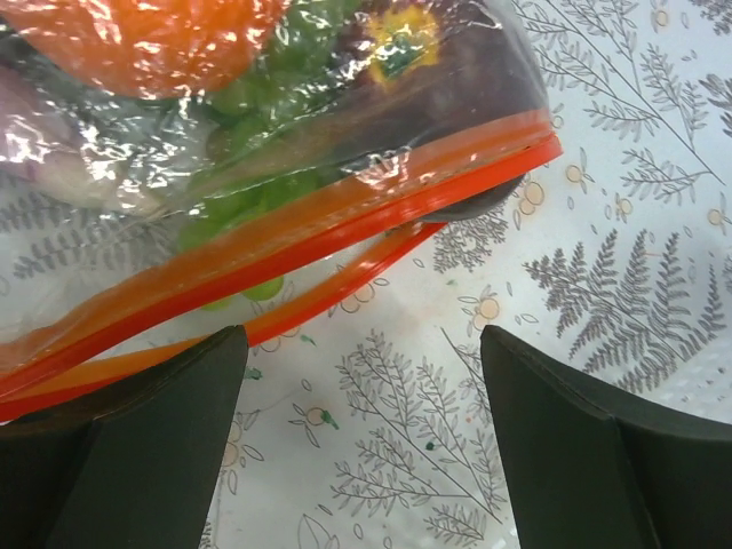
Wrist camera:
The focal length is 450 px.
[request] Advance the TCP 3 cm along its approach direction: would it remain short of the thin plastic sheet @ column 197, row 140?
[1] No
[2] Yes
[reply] [2] Yes
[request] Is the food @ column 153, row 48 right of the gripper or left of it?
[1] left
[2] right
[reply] [1] left
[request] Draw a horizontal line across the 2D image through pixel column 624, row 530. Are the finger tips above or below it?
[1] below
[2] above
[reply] [2] above
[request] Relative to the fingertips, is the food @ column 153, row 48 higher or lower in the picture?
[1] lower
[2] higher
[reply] [2] higher
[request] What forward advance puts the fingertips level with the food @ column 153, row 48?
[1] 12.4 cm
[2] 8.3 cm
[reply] [2] 8.3 cm
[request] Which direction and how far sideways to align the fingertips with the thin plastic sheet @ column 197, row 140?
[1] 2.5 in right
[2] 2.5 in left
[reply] [2] 2.5 in left
